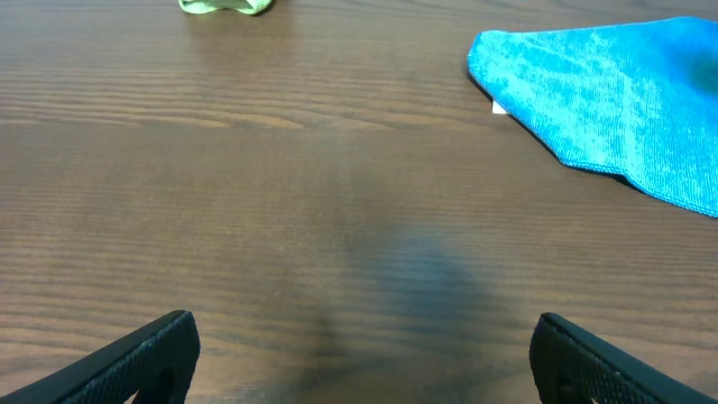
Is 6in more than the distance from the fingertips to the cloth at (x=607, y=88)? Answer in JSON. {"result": false}
